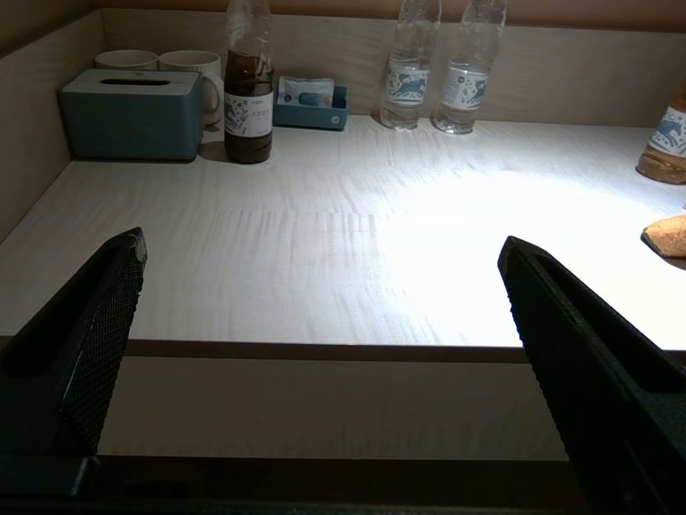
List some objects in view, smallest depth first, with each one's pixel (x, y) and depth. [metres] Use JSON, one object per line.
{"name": "bottle with dark liquid", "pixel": [249, 86], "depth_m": 0.566}
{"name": "blue tissue box", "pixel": [107, 114], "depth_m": 0.583}
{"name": "white paper", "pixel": [246, 116], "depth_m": 0.590}
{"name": "white mug", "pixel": [208, 64], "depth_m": 0.682}
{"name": "clear plastic water bottle", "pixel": [474, 52], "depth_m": 0.683}
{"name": "white mug", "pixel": [130, 59], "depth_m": 0.698}
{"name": "clear plastic water bottle", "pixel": [402, 96], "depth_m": 0.726}
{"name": "blue tissue box", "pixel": [334, 117], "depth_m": 0.729}
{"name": "small white packet", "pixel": [293, 91], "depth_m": 0.744}

